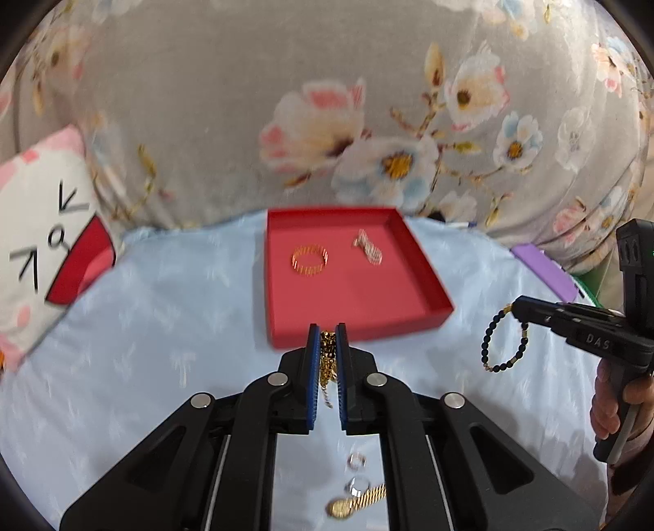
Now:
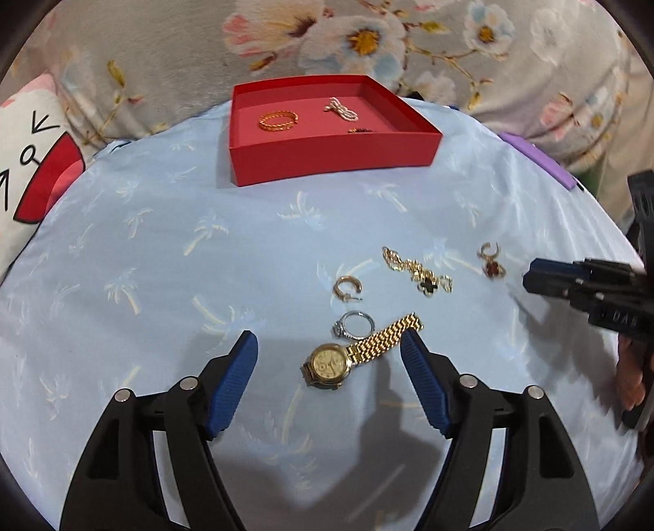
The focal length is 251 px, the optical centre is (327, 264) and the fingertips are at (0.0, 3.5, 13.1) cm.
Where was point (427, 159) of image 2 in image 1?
[437, 325]
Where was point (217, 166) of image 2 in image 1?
[254, 316]
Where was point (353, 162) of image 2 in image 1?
[374, 336]
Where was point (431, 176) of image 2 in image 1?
[437, 341]
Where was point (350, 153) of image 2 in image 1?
[370, 323]
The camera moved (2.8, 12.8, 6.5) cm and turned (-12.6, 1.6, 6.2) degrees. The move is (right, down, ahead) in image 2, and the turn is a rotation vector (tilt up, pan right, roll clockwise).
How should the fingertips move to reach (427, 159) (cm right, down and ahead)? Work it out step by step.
Match in image 1: (437, 325)
Lens distortion: too large to triangulate
Depth ≈ 27.7 cm
Right of the camera ≈ 12.5 cm
Down from the camera ≈ -13.2 cm
From the fingertips = (right, down, depth) − fingertips = (12.5, -13.2, 27.7) − (0.0, 3.5, 13.1) = (12.5, -16.7, 14.6) cm
Between the fingers? no
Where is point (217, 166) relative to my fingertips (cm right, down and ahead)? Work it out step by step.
Match in image 1: (254, 316)
Lens distortion: too large to triangulate
Depth ≈ 26.6 cm
Right of the camera ≈ -13.2 cm
Down from the camera ≈ -11.9 cm
From the fingertips = (right, down, depth) − fingertips = (-13.2, -11.9, 26.6) − (0.0, 3.5, 13.1) = (-13.2, -15.4, 13.5) cm
Between the fingers? no
